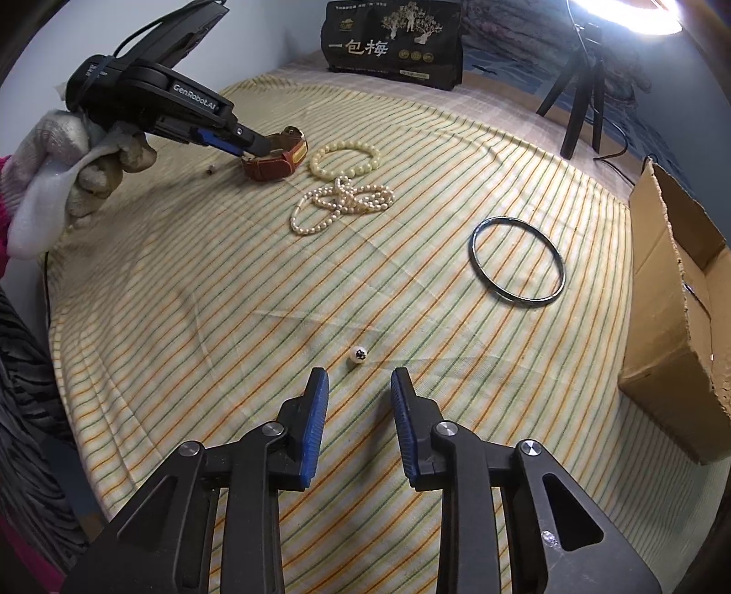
### Camera-to-spot at (374, 103) range (inches)?
10.8 in

### Find the distance between the small white bead at (359, 354) and the camera. Answer in inches.
5.3 in

### The yellow striped cloth at (238, 283) — depth (inches)?
6.4 in

### How far from the yellow striped cloth at (238, 283) is the small white bead at (359, 354) (inches)?
3.5 in

### So how far away from us is the spot at (505, 372) in this picture (inches)?
5.0 in

### Next, the distance between the spot at (505, 372) and the spot at (362, 493). Answer in inches.
3.6 in

### How far does the camera sit from the spot at (297, 299) (inches)?
6.0 in

